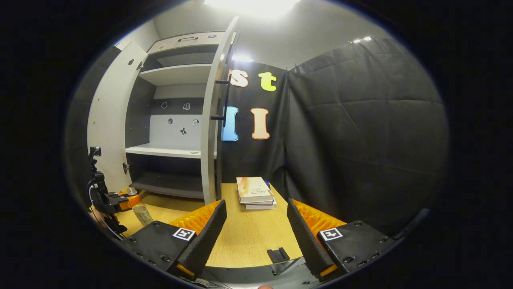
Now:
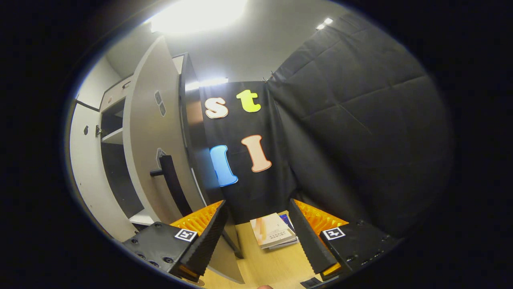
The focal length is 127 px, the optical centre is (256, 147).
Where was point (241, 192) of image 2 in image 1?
[235, 151]
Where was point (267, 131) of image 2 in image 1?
[275, 110]
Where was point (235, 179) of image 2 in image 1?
[236, 138]
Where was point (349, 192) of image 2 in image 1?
[327, 177]
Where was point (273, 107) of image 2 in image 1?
[286, 92]
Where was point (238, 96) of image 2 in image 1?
[259, 75]
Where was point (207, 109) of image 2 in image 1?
[232, 77]
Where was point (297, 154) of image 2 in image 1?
[293, 135]
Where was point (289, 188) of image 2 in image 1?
[277, 162]
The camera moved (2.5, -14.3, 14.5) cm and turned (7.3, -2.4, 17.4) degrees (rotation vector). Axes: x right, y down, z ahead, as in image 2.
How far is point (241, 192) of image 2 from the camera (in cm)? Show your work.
Match in image 1: (235, 151)
Lens distortion: too large to triangulate
Depth ≈ 83.0 cm
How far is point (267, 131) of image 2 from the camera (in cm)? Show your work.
Match in image 1: (275, 110)
Lens distortion: too large to triangulate
Depth ≈ 104.9 cm
